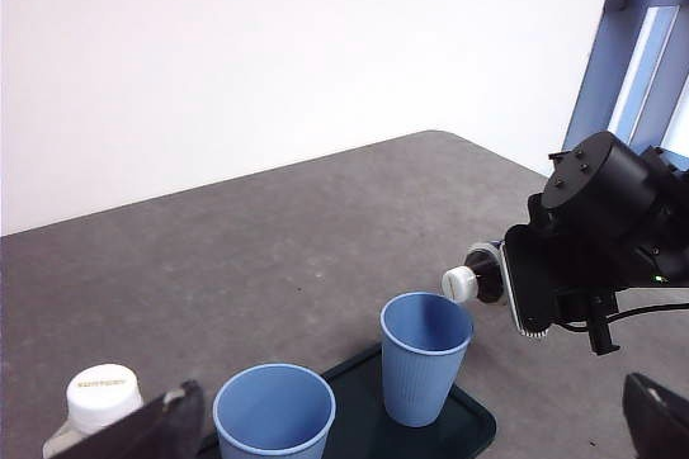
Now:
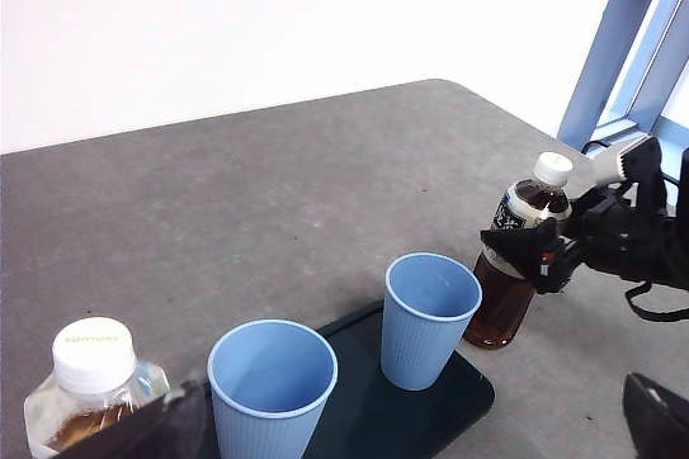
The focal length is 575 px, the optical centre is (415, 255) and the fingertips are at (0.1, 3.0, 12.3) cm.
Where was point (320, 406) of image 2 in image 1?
[321, 441]
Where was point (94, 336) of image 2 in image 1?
[103, 380]
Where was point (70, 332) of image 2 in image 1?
[82, 379]
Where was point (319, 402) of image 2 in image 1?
[319, 437]
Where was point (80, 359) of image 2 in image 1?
[91, 401]
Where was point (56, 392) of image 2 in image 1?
[71, 434]
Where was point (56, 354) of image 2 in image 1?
[70, 398]
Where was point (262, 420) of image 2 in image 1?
[266, 457]
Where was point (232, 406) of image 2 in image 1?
[238, 447]
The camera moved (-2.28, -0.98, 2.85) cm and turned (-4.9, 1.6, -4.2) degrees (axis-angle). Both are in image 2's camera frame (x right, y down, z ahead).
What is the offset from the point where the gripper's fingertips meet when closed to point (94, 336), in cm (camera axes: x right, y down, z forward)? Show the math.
In image 1: (103, 380)
Lens distortion: small
Without the rotation = (103, 380) rotated by (4.9, -1.6, 4.2) degrees = (80, 307)
Parallax in y = 307 - 336 = -29 px
Pixels from centre = 307 - 255 = 52 px
Depth = (focal length * move down - pixels from centre * move ahead) / parallax = (575 * (-0.98) - 52 * 2.85) / (-29) = (-563.5 - 148.2) / (-29) = -711.7 / (-29) = 24.5 cm
Right of the camera = (x - centre x) * depth / focal length = (94 - 415) * 24.5 / 575 = -13.7 cm
Down from the camera = (y - centre y) * depth / focal length = (336 - 255) * 24.5 / 575 = 3.5 cm
Offset = (right, down, depth) - fingertips = (-13.7, 3.5, 24.5) - (0.1, 3.0, 12.3) = (-13.8, 0.5, 12.2) cm
Is that point where the fingertips would close? no
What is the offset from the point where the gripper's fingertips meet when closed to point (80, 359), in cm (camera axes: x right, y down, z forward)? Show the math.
In image 1: (91, 401)
Lens distortion: small
Without the rotation = (91, 401) rotated by (4.9, -1.6, 4.2) degrees = (67, 327)
Parallax in y = 327 - 359 = -32 px
Pixels from centre = 327 - 255 = 72 px
Depth = (focal length * move down - pixels from centre * move ahead) / parallax = (575 * (-0.98) - 72 * 2.85) / (-32) = (-563.5 - 205.2) / (-32) = -768.7 / (-32) = 24.0 cm
Right of the camera = (x - centre x) * depth / focal length = (80 - 415) * 24.0 / 575 = -14.0 cm
Down from the camera = (y - centre y) * depth / focal length = (359 - 255) * 24.0 / 575 = 4.3 cm
Offset = (right, down, depth) - fingertips = (-14.0, 4.3, 24.0) - (0.1, 3.0, 12.3) = (-14.1, 1.3, 11.7) cm
Is that point where the fingertips would close? no
